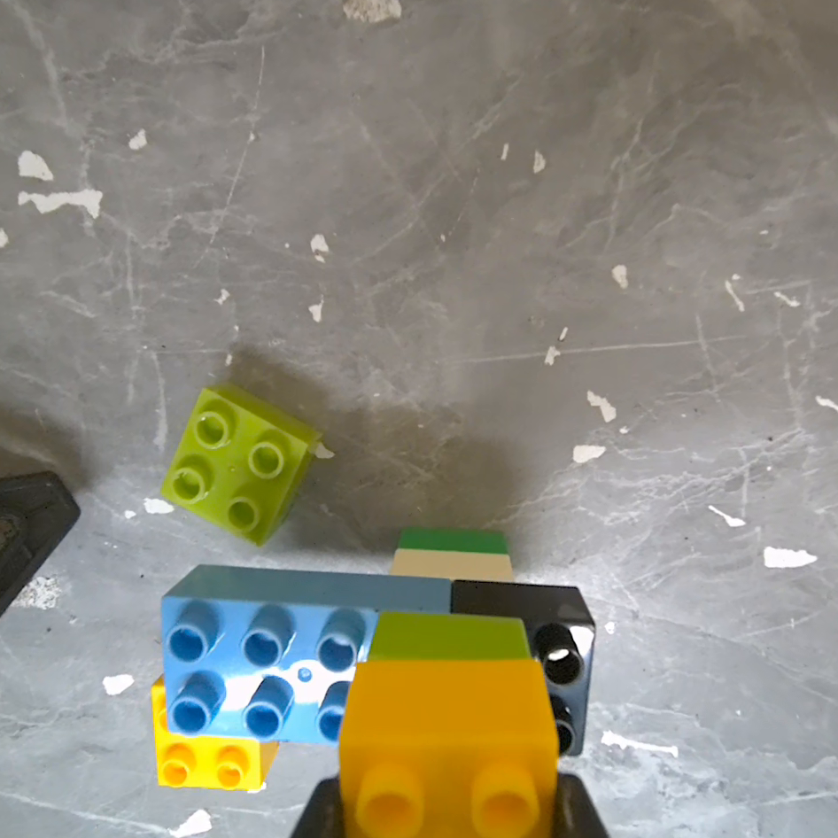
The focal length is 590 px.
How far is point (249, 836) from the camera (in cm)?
20.9
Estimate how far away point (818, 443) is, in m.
0.183
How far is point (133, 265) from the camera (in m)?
0.174
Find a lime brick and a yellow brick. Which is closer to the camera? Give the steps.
Lime brick: at (244, 453), depth ≈ 16.3 cm
Yellow brick: at (446, 748), depth ≈ 8.5 cm
Depths: 8.5 < 16.3
Closer to the camera: yellow brick
